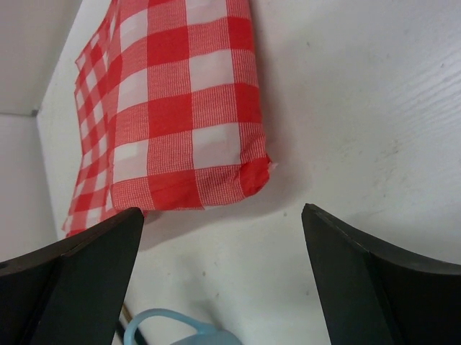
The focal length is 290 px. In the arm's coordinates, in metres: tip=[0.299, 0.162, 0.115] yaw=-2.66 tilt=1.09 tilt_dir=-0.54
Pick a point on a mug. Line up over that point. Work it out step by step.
Mug: at (212, 333)
Spot straight below the gripper: (311, 198)
Error right in the picture ≈ -0.099 m
Error up in the picture ≈ -0.138 m
Picture right, in the arm's axes = (cos(yaw), sin(yaw)) = (cos(-2.66), sin(-2.66)) = (-0.886, -0.463)
Picture up, in the arm's axes = (-sin(yaw), cos(yaw)) = (0.463, -0.886)
Move = error right × picture right + error up × picture up = -0.099 × (-0.886, -0.463) + (-0.138) × (0.463, -0.886) = (0.024, 0.168) m
New position = tip + move = (0.299, 0.162) + (0.024, 0.168) = (0.323, 0.330) m
Length of the move = √(0.024² + 0.168²) = 0.170 m
Lined up to begin with (within 0.02 m)? 0.170 ≥ 0.02, so no
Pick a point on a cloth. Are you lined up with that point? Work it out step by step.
Cloth: at (167, 91)
Spot straight below the gripper: (311, 198)
Error right in the picture ≈ -0.068 m
Error up in the picture ≈ 0.079 m
Picture right, in the arm's axes = (cos(yaw), sin(yaw)) = (cos(-2.66), sin(-2.66)) = (-0.886, -0.463)
Picture up, in the arm's axes = (-sin(yaw), cos(yaw)) = (0.463, -0.886)
Move = error right × picture right + error up × picture up = -0.068 × (-0.886, -0.463) + 0.079 × (0.463, -0.886) = (0.097, -0.039) m
New position = tip + move = (0.299, 0.162) + (0.097, -0.039) = (0.396, 0.123) m
Length of the move = √(0.097² + (-0.039)²) = 0.105 m
Lined up (within 0.02 m)? 0.105 ≥ 0.02, so no
